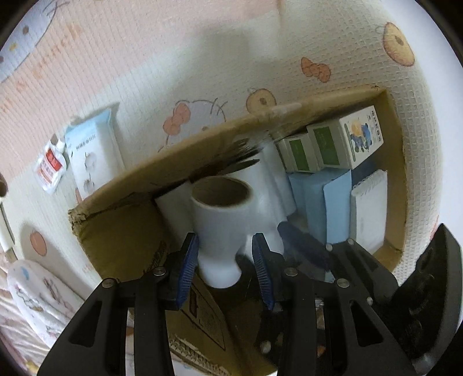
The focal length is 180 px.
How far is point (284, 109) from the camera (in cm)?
8.4
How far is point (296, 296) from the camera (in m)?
0.060
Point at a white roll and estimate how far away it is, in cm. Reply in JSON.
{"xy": [214, 219], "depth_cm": 11.1}
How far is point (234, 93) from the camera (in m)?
0.254
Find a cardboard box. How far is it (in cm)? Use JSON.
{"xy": [344, 141], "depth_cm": 12.8}
